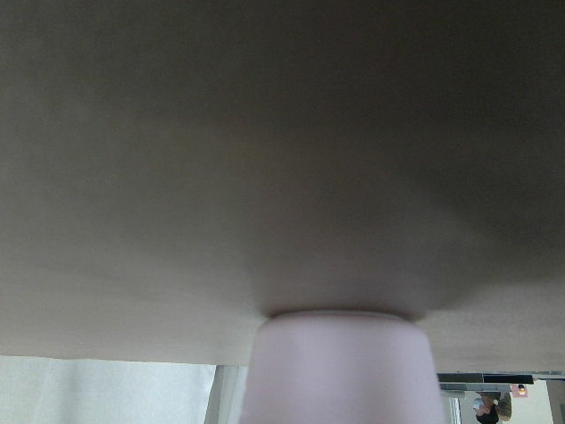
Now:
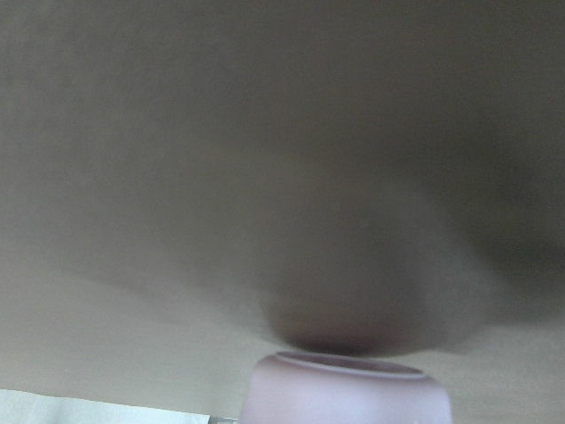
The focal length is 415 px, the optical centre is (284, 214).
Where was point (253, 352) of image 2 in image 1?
[250, 318]
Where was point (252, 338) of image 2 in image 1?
[247, 307]
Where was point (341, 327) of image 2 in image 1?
[335, 294]
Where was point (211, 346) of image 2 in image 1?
[209, 315]
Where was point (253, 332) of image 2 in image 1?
[247, 303]
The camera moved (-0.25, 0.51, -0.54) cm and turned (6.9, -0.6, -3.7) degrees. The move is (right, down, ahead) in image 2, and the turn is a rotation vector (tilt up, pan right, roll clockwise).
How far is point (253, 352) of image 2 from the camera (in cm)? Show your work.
Match in image 1: (250, 318)
Lens distortion: small
Without the rotation = (250, 318) rotated by (-6.9, 0.6, 3.7) degrees = (245, 370)
Parallax in y = 370 - 352 = 18 px
Pixels from centre = 370 - 214 = 156 px
Depth = (focal length * move down - pixels from centre * move ahead) / parallax = (415 * 0.51 - 156 * (-0.54)) / 18 = (211.65 - (-84.24)) / 18 = 295.89 / 18 = 16.4 cm
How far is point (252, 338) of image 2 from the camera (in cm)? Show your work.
Match in image 1: (247, 307)
Lens distortion: small
Without the rotation = (247, 307) rotated by (-6.9, 0.6, 3.7) degrees = (242, 358)
Parallax in y = 358 - 338 = 20 px
Pixels from centre = 358 - 214 = 144 px
Depth = (focal length * move down - pixels from centre * move ahead) / parallax = (415 * 0.51 - 144 * (-0.54)) / 20 = (211.65 - (-77.76)) / 20 = 289.41 / 20 = 14.5 cm
